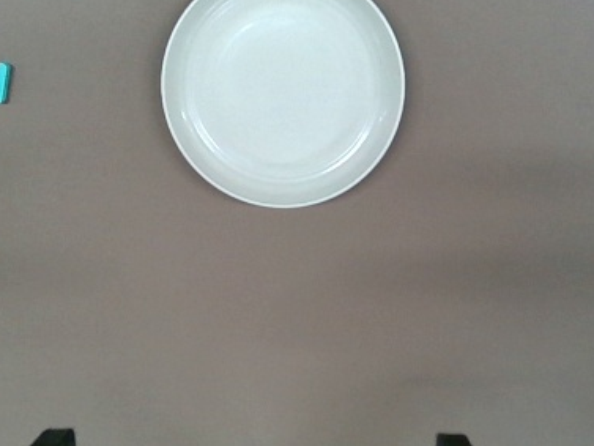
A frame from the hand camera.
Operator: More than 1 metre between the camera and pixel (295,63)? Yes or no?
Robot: No.
